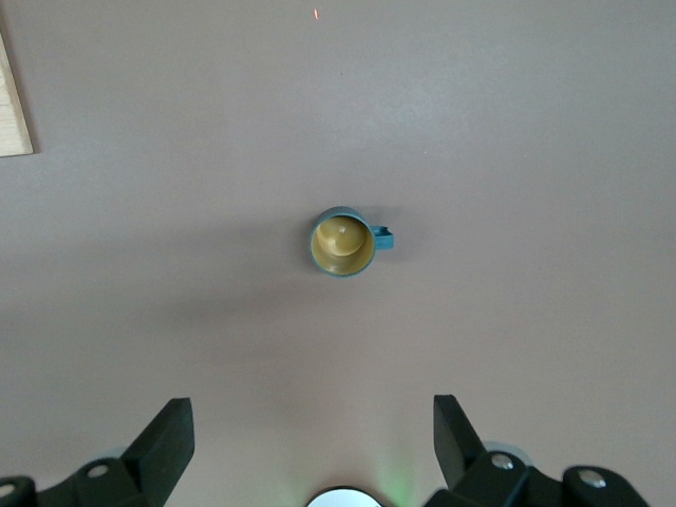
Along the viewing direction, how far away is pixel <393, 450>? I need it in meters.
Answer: roughly 0.686 meters
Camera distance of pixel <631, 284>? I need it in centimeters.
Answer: roughly 61.2 centimeters
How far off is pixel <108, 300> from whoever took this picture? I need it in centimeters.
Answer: roughly 62.4 centimeters
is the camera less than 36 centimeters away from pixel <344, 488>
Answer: no
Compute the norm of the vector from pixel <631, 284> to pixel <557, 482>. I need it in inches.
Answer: roughly 25.1 inches
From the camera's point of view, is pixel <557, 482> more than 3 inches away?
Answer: yes
